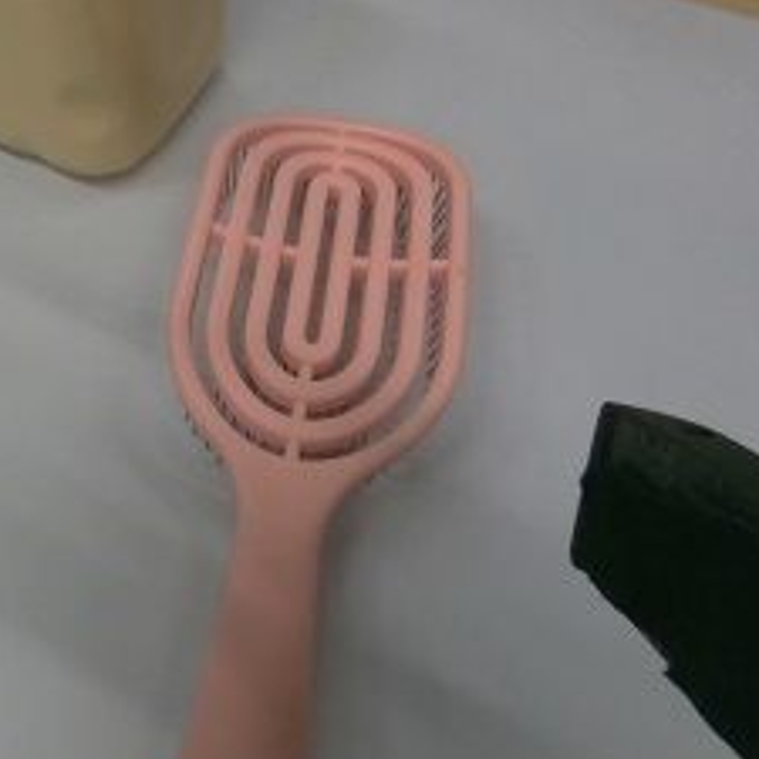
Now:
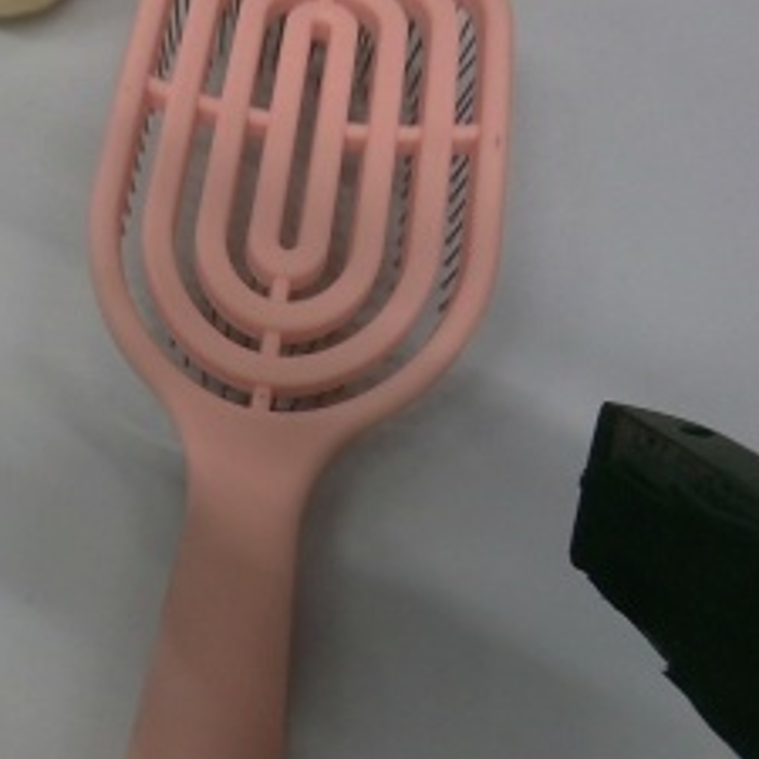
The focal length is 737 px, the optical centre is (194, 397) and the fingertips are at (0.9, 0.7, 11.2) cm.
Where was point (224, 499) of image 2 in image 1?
[263, 526]
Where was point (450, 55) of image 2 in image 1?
[426, 210]
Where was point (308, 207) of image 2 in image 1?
[326, 315]
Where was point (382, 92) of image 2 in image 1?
[378, 235]
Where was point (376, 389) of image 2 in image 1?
[377, 444]
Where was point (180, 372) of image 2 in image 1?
[232, 429]
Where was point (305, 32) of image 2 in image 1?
[322, 192]
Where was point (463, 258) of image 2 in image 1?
[440, 356]
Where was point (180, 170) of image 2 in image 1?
[233, 289]
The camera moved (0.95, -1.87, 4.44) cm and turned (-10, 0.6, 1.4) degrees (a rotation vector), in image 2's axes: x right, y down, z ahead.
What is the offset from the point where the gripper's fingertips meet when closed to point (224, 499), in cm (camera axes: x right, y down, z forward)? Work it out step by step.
Match in image 1: (263, 526)
Lens distortion: small
With the camera's turn undone = (263, 526) rotated by (10, -0.6, -1.4) degrees = (256, 394)
Parallax in y = 394 − 499 = -105 px
Pixels from centre = 394 − 397 = -3 px
Depth = (focal length × move down − pixels from centre × move ahead) / parallax = (737 × (-1.87) − (-3) × 4.44) / (-105) = (-1378.19 − (-13.32)) / (-105) = -1364.87 / (-105) = 13.0 cm
Right of the camera = (x − centre x) × depth / focal length = (224 − 194) × 13.0 / 737 = 0.5 cm
Down from the camera = (y − centre y) × depth / focal length = (499 − 397) × 13.0 / 737 = 1.8 cm
Offset = (right, down, depth) − fingertips = (0.5, 1.8, 13.0) − (0.9, 0.7, 11.2) = (-0.4, 1.1, 1.8) cm
Would closing now pinch that exact spot? maybe
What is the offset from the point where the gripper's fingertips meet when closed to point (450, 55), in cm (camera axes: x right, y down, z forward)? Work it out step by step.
Match in image 1: (426, 210)
Lens distortion: small
With the camera's turn undone = (426, 210) rotated by (10, -0.6, -1.4) degrees = (425, 60)
Parallax in x = 425 − 450 = -25 px
Pixels from centre = 425 − 194 = 231 px
Depth = (focal length × move right − pixels from centre × move ahead) / parallax = (737 × 0.95 − 231 × 4.44) / (-25) = (700.15 − 1025.64) / (-25) = -325.49 / (-25) = 13.0 cm
Right of the camera = (x − centre x) × depth / focal length = (450 − 194) × 13.0 / 737 = 4.5 cm
Down from the camera = (y − centre y) × depth / focal length = (55 − 397) × 13.0 / 737 = -6.0 cm
Offset = (right, down, depth) − fingertips = (4.5, -6.0, 13.0) − (0.9, 0.7, 11.2) = (3.6, -6.7, 1.8) cm
Would closing now pinch that exact spot? no
